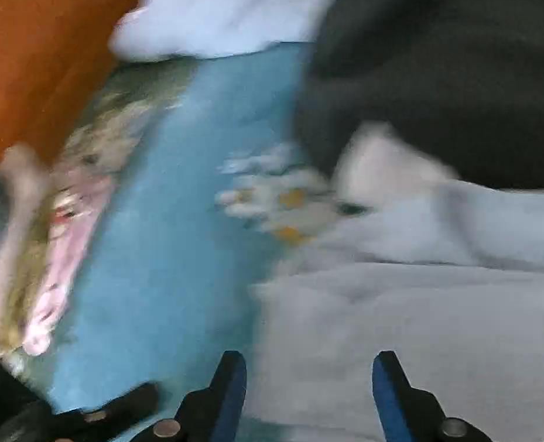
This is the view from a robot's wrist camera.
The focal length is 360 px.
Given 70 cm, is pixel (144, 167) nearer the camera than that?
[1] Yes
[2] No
[1]
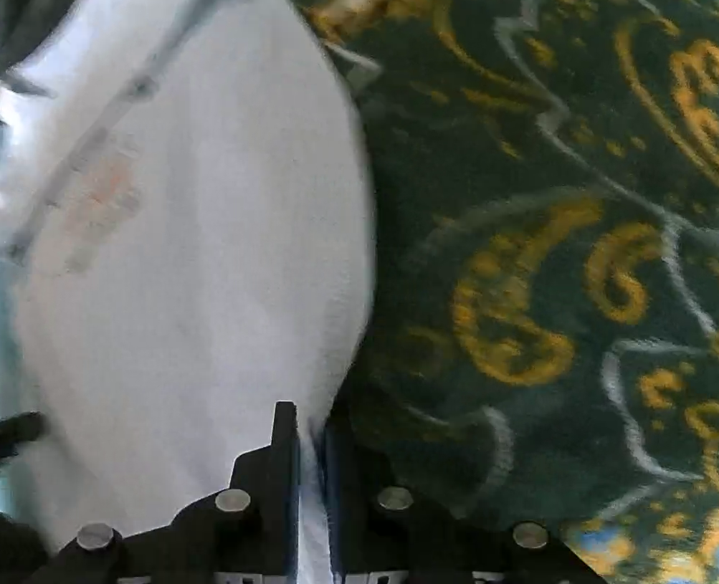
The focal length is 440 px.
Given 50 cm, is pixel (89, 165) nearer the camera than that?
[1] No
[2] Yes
[2]
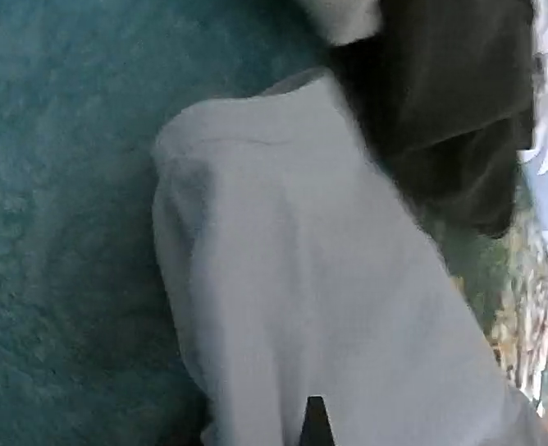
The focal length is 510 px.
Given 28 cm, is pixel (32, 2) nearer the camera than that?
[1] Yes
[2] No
[1]
